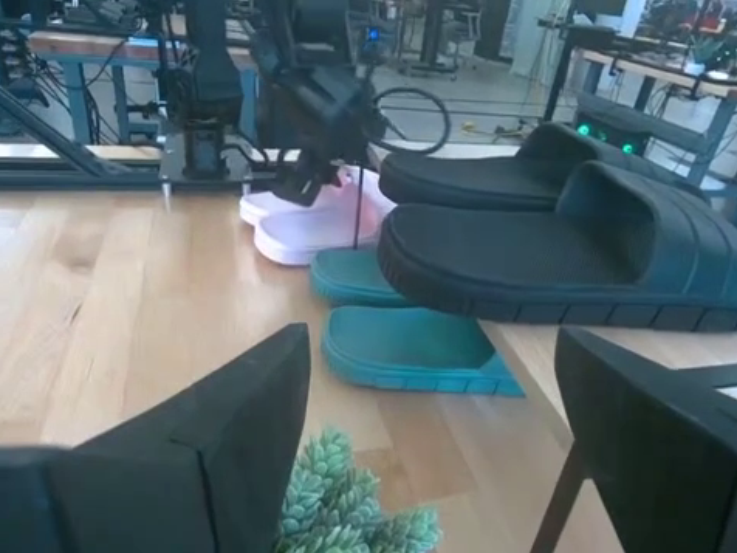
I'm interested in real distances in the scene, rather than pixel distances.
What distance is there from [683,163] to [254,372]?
415.7cm

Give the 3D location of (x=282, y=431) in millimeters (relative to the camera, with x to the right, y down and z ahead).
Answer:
(-16, 30, 96)

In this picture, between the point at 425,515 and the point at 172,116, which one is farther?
the point at 172,116

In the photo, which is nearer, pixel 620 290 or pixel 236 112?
pixel 620 290

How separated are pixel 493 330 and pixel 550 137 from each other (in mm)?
213

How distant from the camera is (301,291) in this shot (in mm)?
542

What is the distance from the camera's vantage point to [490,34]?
4.797m

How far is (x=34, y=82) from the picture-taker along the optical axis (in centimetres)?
189.6

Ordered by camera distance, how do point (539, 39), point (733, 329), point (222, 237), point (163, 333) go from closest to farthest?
point (733, 329), point (163, 333), point (222, 237), point (539, 39)

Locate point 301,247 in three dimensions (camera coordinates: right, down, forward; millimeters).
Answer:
(-76, -33, 575)

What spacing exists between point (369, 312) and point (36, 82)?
2.041 metres

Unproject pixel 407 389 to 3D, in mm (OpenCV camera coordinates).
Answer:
(34, 96, 428)

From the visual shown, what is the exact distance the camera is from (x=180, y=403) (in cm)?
7.3

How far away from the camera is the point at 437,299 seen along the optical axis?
0.828 ft

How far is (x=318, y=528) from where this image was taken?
17.6cm

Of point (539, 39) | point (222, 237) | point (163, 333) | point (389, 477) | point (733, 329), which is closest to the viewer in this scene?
point (733, 329)

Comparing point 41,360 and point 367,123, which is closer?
point 41,360

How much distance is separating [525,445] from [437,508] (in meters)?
0.098

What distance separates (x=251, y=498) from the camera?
83 millimetres

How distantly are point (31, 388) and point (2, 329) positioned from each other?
0.294 feet

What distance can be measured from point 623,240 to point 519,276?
75 millimetres

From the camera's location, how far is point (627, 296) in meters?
0.254

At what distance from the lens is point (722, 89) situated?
3193mm
